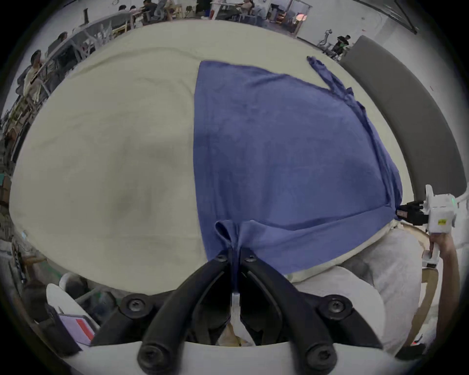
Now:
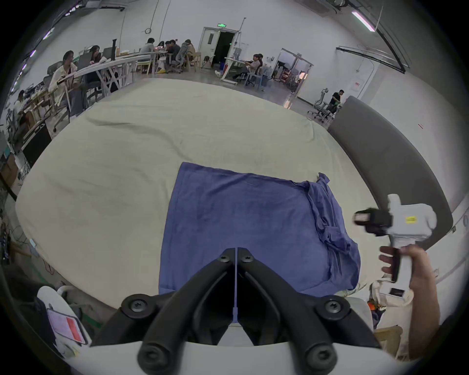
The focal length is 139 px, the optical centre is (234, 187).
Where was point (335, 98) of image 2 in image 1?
[340, 40]
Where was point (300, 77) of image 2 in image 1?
[298, 18]
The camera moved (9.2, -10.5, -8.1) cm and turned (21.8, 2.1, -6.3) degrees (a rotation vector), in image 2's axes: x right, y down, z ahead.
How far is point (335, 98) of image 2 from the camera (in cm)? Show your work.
In image 1: (340, 40)
Lens distortion: too large to triangulate
Depth by eye ≈ 398.1 cm
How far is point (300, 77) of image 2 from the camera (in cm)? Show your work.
In image 1: (298, 18)
Lens distortion: too large to triangulate
Depth by eye ≈ 497.9 cm
